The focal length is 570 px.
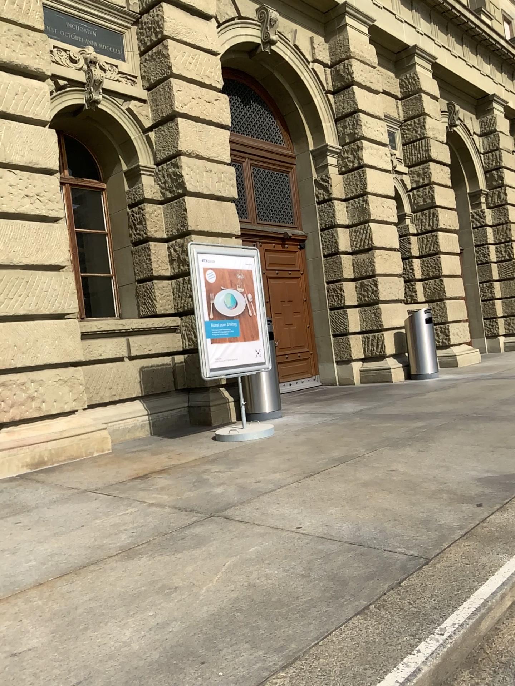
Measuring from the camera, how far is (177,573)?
252 cm

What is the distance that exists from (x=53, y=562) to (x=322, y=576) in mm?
1355

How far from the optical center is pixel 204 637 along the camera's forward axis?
1.97 m

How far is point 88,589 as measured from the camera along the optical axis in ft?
8.08

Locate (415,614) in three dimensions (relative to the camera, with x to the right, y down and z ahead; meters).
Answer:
(0.55, 0.96, 1.97)

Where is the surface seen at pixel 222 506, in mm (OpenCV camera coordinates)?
(-200, 1018, 3406)

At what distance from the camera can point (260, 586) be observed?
2305 millimetres

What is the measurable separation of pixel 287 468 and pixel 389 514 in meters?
1.25

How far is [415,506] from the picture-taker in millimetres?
3094

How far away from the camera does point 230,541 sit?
2838 millimetres

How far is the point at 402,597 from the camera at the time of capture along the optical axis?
209 centimetres

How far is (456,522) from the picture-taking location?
9.14 feet

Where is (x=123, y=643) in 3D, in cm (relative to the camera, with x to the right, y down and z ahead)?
(-46, 107, 199)

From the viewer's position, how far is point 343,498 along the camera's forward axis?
3359 millimetres
